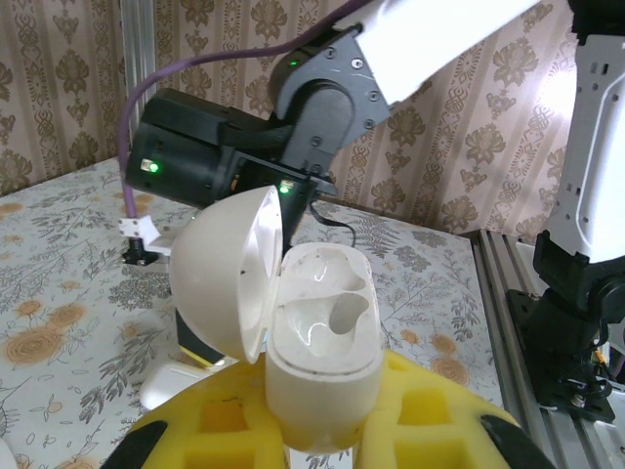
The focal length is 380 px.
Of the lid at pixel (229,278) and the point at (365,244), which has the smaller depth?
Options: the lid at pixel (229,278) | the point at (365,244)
the lid at pixel (229,278)
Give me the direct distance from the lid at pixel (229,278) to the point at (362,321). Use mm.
25 millimetres
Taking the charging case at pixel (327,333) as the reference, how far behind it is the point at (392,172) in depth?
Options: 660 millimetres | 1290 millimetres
660 millimetres
